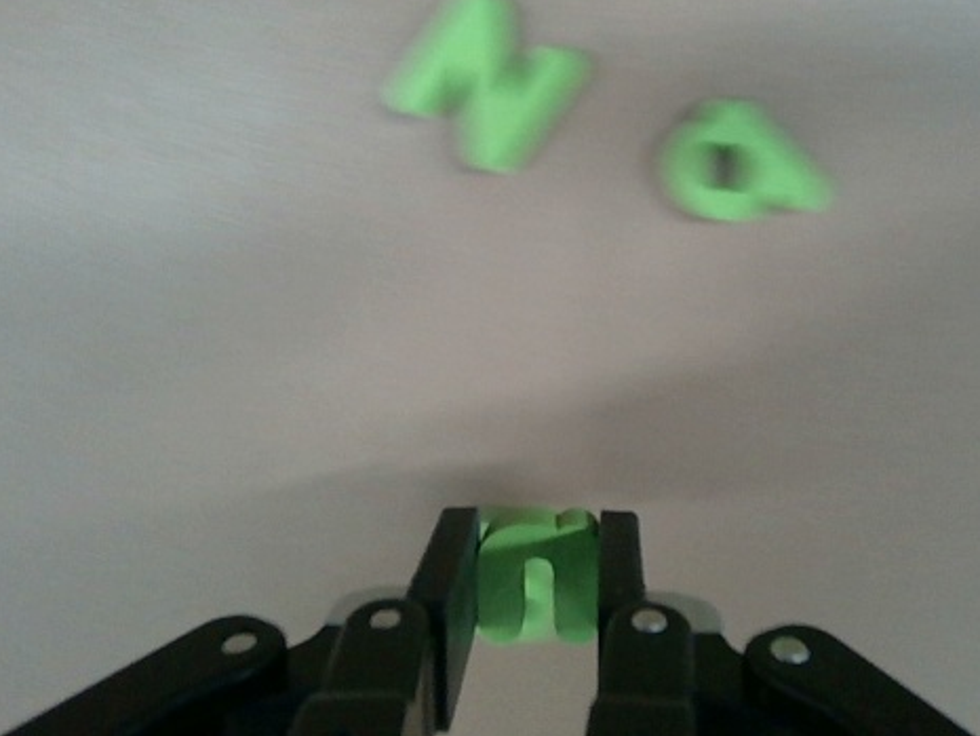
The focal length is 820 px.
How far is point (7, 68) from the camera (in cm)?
17.3
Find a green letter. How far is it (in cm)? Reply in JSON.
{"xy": [462, 68], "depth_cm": 17.4}
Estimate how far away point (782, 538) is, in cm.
20.5
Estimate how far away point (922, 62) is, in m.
0.18
